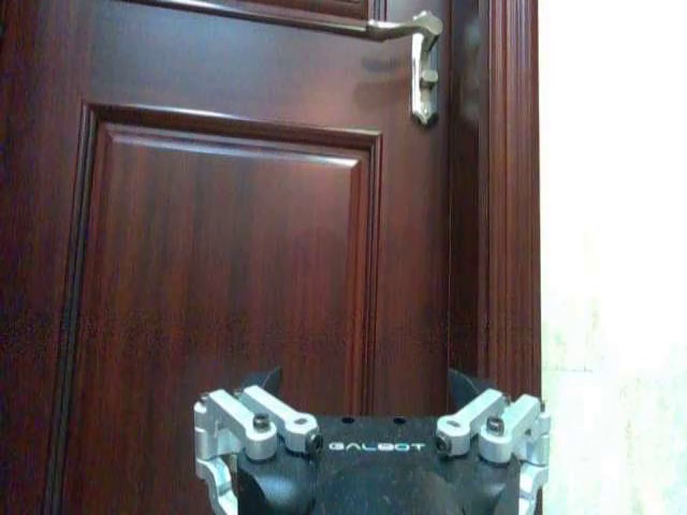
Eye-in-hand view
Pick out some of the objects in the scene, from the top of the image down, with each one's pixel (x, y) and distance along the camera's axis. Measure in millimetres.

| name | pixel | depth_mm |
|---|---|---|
| silver metal door handle | [425, 28] | 539 |
| brown wooden door | [198, 197] | 524 |

